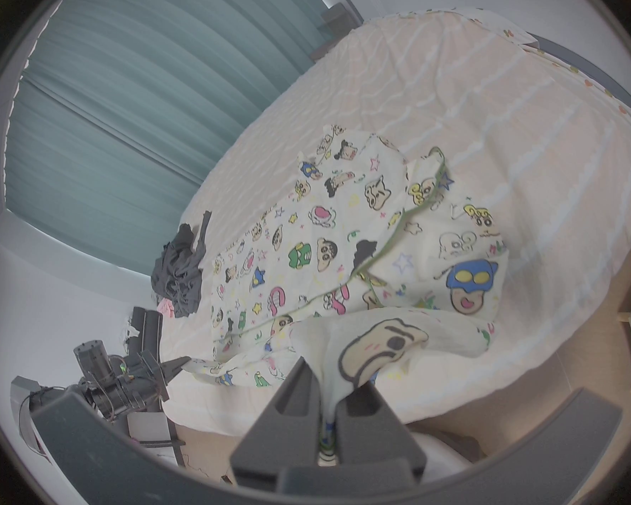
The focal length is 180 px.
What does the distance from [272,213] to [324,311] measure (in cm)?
26.4

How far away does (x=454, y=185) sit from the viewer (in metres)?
0.191

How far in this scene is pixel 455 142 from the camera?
0.206m

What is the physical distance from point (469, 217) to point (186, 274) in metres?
0.848

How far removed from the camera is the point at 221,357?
350 mm

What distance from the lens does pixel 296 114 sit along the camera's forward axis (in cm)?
59.8

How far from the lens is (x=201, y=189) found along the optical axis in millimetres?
1163

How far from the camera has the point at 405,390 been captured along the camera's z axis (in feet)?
0.527

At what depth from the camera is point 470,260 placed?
150mm

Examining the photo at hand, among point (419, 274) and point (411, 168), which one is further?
point (411, 168)

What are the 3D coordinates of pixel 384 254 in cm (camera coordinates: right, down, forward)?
(8.3, 0.3, 21.4)

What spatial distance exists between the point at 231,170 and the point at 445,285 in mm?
962

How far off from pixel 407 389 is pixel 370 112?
1.622 feet

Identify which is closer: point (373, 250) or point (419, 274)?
point (419, 274)

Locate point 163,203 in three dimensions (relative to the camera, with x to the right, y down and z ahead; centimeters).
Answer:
(-145.3, -45.9, 143.0)

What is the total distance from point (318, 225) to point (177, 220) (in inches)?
77.14

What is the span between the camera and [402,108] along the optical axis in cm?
28.5

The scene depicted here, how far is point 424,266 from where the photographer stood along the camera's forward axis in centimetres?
18.1

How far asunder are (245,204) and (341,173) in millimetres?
360

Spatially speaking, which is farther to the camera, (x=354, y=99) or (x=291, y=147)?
(x=291, y=147)

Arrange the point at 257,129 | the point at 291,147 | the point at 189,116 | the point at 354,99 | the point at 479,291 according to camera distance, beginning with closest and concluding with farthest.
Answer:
the point at 479,291, the point at 354,99, the point at 291,147, the point at 257,129, the point at 189,116

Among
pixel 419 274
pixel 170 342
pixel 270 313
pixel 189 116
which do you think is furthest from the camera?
pixel 189 116

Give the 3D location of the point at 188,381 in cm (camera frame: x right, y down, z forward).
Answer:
(-42.0, 42.2, 45.5)
